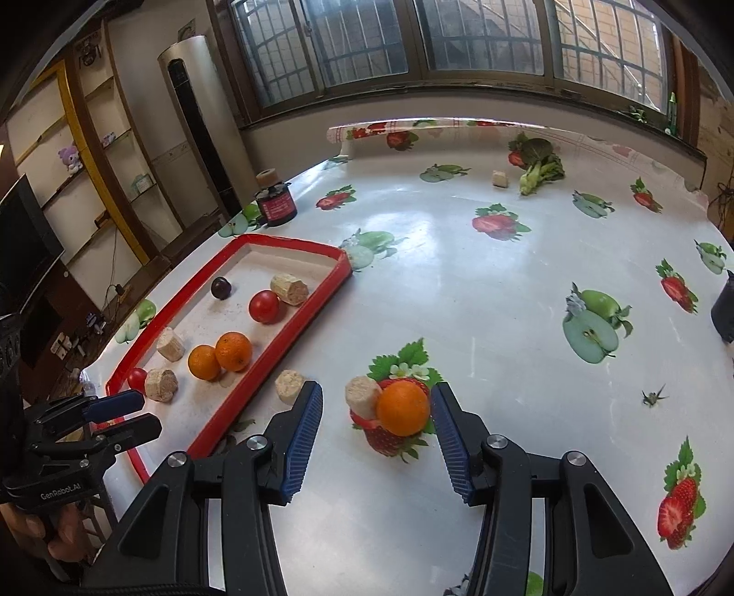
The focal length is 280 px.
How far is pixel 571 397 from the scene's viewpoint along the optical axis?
16.6 cm

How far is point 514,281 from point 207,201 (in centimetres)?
230.2

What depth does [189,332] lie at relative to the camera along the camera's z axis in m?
0.296

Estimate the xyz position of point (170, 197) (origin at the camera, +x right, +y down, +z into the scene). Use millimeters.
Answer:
(-1480, -862, 1521)

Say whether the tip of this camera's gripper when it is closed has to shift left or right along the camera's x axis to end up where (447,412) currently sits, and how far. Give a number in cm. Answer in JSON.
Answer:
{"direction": "right", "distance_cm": 2.5}

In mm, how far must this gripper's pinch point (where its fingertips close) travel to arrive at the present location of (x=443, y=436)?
42

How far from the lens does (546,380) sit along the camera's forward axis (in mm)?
180

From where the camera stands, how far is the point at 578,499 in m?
0.047

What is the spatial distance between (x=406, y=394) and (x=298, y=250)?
0.229 metres

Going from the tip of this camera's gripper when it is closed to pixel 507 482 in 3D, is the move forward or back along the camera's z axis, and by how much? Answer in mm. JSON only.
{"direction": "back", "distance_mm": 71}

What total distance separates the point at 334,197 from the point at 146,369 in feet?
1.302

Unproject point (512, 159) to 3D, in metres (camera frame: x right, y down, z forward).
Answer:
(0.263, -0.299, 0.433)

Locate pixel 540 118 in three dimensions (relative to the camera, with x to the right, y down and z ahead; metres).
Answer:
(0.686, -0.819, 0.801)

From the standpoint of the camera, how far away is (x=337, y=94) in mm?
1264

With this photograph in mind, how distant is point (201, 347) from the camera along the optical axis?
9.13 inches

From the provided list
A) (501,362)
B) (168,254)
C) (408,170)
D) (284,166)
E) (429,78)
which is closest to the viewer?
(501,362)

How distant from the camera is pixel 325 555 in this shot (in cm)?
13.1

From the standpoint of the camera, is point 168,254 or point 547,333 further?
point 168,254

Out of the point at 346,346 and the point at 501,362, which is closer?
the point at 501,362

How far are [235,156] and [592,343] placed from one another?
83.43 inches

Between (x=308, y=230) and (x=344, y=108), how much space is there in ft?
4.265

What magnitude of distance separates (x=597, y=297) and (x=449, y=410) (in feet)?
0.759

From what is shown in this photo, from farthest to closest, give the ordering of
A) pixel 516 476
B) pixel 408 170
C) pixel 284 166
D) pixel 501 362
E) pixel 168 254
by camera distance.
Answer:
pixel 284 166 > pixel 168 254 > pixel 408 170 > pixel 501 362 > pixel 516 476

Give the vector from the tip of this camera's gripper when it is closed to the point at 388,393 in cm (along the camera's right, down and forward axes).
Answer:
(0.8, 1.2, 4.4)

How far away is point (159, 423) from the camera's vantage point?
138 millimetres

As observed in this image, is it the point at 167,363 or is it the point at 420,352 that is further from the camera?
the point at 167,363

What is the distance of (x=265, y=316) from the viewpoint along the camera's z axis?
262mm
